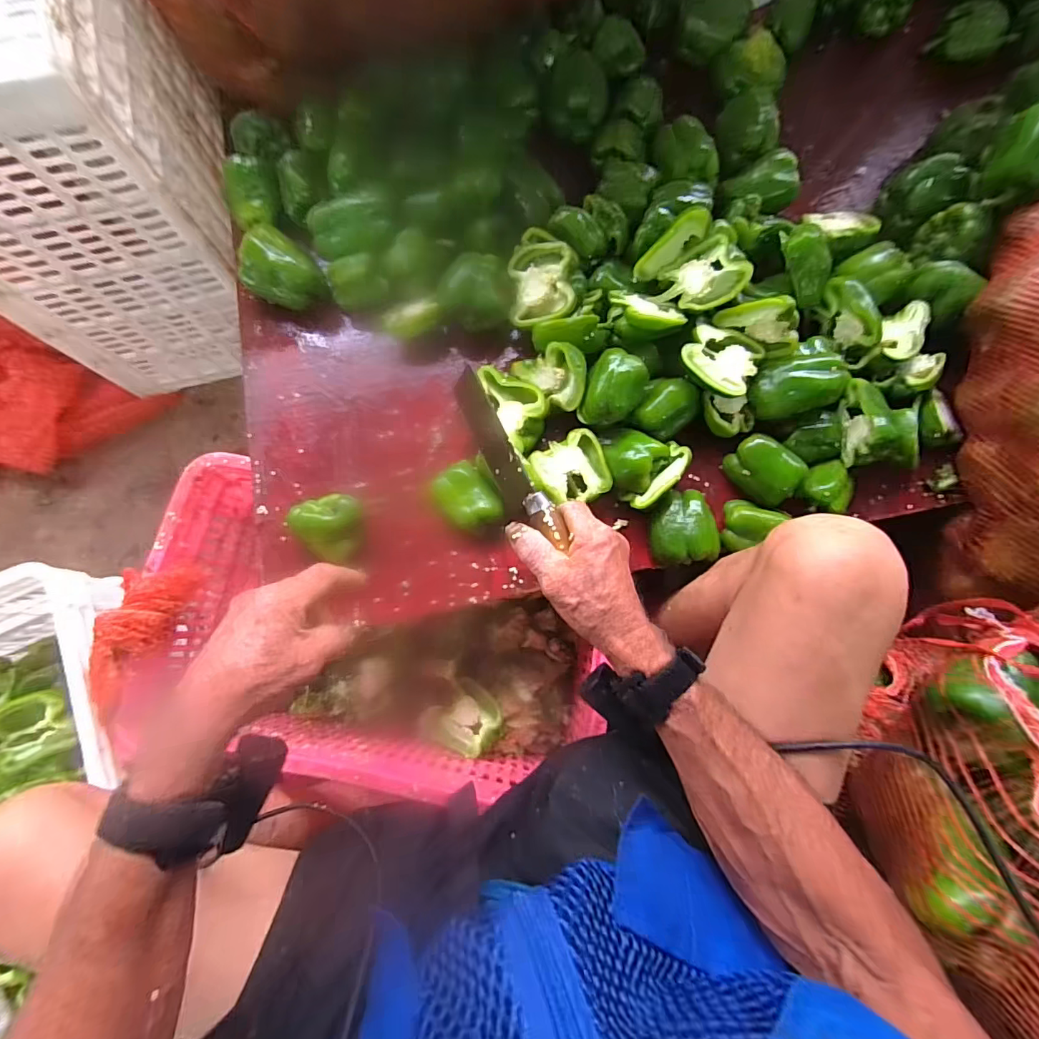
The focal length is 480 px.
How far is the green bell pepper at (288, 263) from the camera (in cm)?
58.9
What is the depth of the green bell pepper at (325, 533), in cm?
52.0
